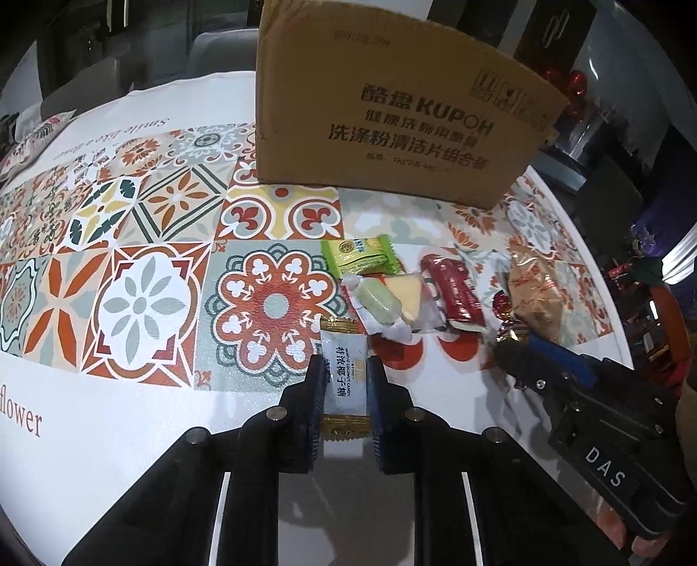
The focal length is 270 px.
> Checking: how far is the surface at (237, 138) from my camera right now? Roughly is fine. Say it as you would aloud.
twenty-three centimetres
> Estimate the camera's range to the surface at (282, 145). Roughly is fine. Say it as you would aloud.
sixteen centimetres
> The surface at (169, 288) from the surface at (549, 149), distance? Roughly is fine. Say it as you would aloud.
two hundred eighty-six centimetres
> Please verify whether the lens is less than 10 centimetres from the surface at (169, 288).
no
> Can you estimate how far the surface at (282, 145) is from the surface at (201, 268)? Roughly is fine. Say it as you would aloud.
ten centimetres
